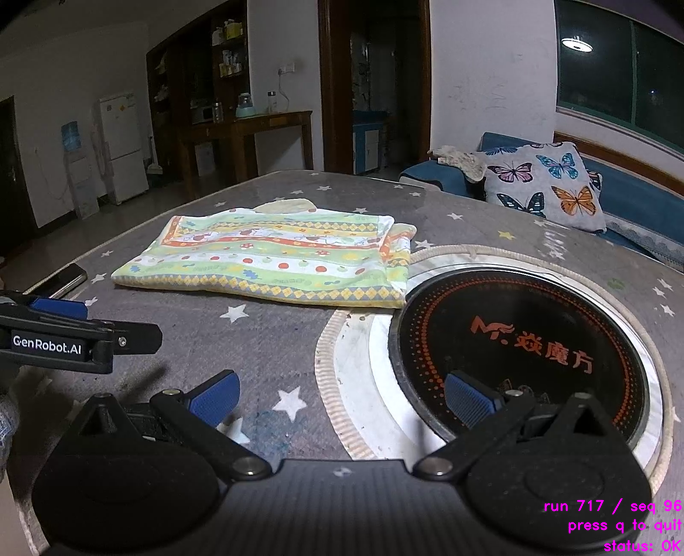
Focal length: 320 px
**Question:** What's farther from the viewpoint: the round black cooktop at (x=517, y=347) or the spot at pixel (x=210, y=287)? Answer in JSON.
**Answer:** {"estimate": "spot at pixel (x=210, y=287)"}

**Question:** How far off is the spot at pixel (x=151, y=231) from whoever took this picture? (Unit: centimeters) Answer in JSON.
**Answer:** {"estimate_cm": 40.8}

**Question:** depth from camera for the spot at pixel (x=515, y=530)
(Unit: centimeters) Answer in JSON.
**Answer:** {"estimate_cm": 3.4}

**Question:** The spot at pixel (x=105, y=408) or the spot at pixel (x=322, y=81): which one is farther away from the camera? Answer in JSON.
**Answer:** {"estimate": "spot at pixel (x=322, y=81)"}

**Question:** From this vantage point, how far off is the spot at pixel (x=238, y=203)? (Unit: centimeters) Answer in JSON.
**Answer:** {"estimate_cm": 48.1}

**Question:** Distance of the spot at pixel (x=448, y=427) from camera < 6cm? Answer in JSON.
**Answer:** {"estimate": false}

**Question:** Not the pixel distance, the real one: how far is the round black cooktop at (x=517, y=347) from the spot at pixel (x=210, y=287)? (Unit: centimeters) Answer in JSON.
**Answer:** {"estimate_cm": 24.8}

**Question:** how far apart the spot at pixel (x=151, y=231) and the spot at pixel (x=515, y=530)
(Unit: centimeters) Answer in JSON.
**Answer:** {"estimate_cm": 50.5}

